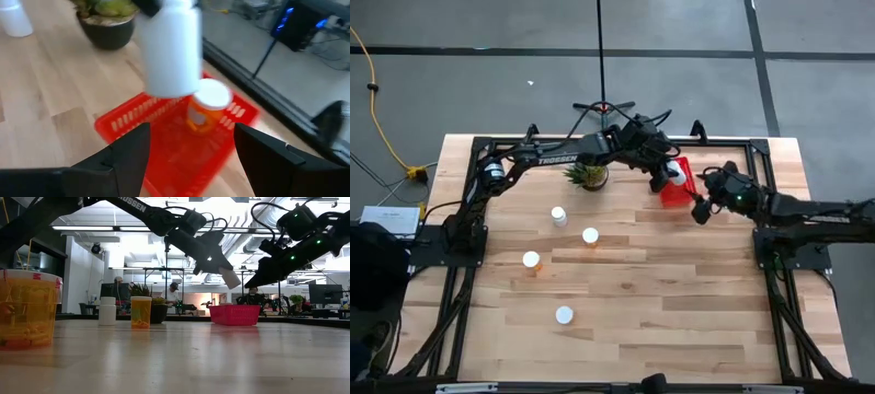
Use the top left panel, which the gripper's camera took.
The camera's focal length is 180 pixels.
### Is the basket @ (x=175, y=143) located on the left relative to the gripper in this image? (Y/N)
Y.

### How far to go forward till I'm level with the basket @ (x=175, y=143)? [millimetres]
93 millimetres.

